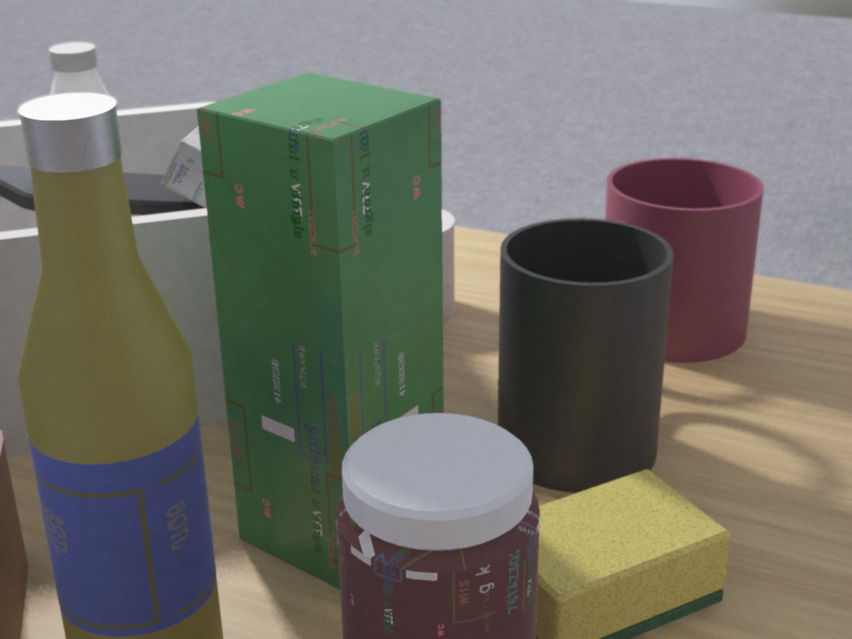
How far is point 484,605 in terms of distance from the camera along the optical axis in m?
0.39

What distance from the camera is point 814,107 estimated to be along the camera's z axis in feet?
11.78

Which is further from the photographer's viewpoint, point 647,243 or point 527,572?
point 647,243

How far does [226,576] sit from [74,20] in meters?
4.60

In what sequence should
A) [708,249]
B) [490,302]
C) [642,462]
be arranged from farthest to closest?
[490,302] → [708,249] → [642,462]

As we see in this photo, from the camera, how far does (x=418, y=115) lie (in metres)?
0.47

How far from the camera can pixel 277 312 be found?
48.8 cm

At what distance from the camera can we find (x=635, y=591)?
48.9 centimetres

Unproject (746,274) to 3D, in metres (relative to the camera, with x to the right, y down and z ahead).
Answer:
(0.186, -0.026, 0.705)

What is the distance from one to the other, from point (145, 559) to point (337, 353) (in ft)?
0.35

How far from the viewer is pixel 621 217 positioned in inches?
27.43

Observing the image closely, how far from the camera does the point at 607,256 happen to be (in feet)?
2.04

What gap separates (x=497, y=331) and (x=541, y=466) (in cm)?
17.1

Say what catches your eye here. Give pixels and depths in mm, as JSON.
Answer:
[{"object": "jar", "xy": [438, 532], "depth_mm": 378}, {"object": "box", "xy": [321, 290], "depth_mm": 467}]

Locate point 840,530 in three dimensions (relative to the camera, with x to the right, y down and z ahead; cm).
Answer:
(19.3, 9.8, 56.5)

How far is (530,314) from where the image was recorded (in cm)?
56.4

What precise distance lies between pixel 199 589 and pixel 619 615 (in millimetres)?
167

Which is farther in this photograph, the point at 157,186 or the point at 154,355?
the point at 157,186
